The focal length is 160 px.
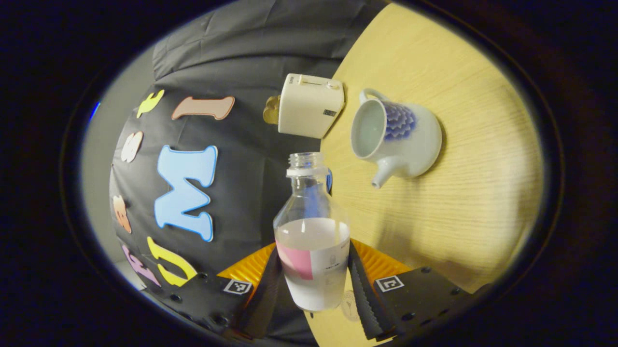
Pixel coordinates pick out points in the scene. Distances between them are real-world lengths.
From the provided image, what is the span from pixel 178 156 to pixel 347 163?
594 mm

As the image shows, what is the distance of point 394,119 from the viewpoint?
87 mm

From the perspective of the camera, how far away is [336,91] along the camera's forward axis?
12.20 inches

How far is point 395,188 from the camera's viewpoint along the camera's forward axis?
169 millimetres

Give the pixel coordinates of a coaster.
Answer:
[351,305]

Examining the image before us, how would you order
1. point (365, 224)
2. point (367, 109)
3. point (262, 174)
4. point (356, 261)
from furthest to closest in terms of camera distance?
point (262, 174), point (365, 224), point (367, 109), point (356, 261)

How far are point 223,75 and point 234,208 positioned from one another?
2.326ft

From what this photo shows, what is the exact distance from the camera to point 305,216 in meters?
0.098

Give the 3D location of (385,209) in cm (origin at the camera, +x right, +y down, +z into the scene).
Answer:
(10.2, 4.9, 18.2)

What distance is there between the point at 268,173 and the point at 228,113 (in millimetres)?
322

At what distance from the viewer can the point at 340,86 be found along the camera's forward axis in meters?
0.316

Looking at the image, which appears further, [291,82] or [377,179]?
[291,82]

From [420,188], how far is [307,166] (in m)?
0.118

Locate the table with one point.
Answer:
[463,193]

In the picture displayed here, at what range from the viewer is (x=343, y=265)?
10.1 centimetres

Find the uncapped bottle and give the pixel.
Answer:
(311,231)

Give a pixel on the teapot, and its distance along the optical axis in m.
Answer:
(396, 137), 0.092 m

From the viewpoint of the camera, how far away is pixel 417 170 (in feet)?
0.357

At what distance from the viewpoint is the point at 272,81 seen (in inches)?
21.55

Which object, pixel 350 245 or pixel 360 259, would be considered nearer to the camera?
pixel 360 259

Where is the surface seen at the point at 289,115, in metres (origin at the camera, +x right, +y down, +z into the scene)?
(-0.051, -0.187, 0.381)
